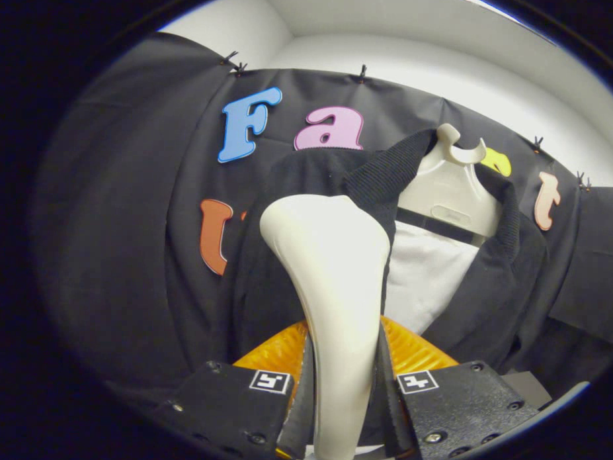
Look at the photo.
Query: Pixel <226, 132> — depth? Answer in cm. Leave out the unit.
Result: 69.8
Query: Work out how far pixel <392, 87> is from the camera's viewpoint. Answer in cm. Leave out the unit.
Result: 57.8
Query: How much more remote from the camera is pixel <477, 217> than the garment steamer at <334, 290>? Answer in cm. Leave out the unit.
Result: 6.3
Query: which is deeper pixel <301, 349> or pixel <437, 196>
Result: pixel <437, 196>
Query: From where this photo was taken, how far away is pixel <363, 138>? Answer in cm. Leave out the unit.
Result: 61.4
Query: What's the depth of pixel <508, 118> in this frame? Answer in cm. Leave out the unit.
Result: 45.5
